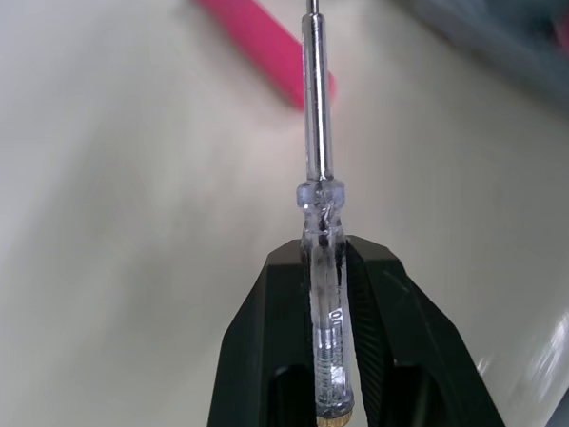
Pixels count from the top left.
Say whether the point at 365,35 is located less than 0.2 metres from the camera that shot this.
yes
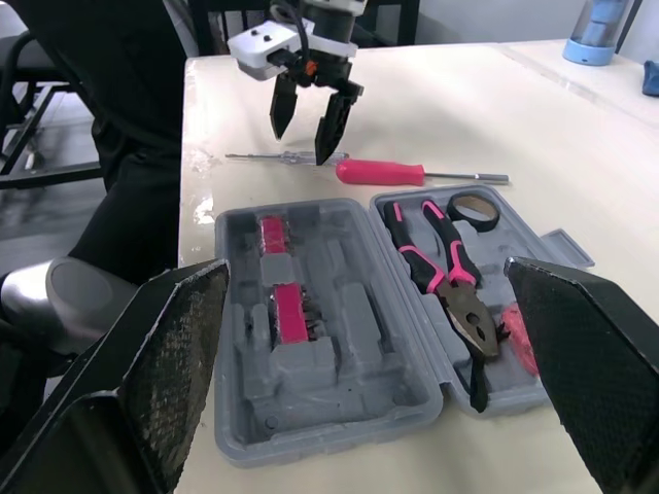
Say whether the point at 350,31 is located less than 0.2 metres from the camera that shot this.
no
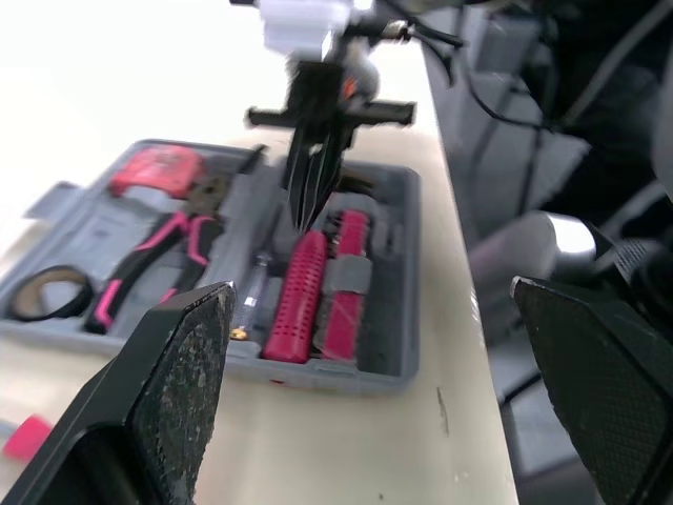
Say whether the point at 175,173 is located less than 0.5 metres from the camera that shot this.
yes
